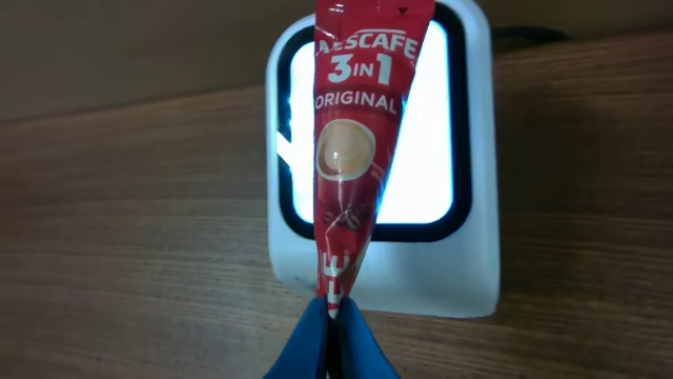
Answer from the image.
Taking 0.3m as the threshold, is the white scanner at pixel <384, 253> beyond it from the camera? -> no
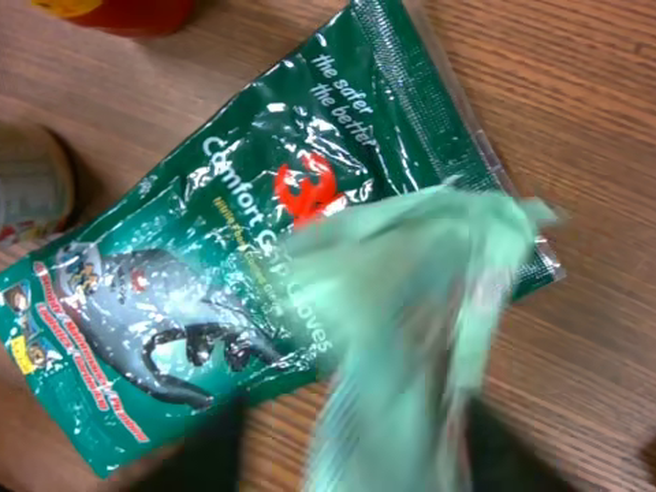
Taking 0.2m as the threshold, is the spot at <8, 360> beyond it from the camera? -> yes
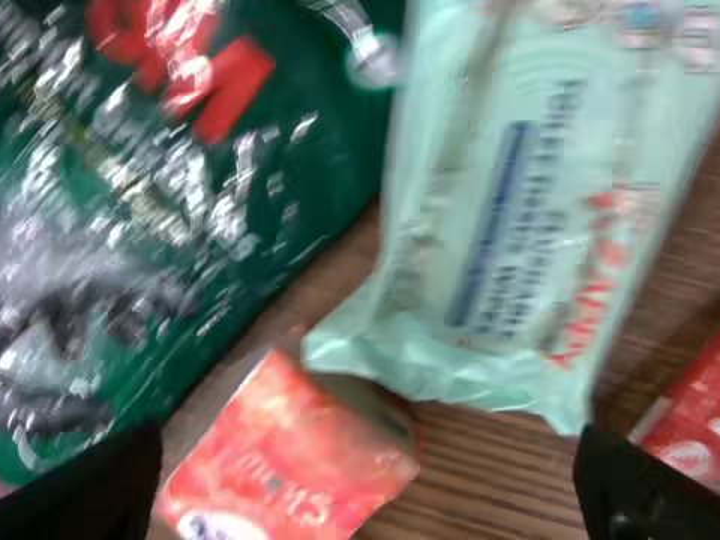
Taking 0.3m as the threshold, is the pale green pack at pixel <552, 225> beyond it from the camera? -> no
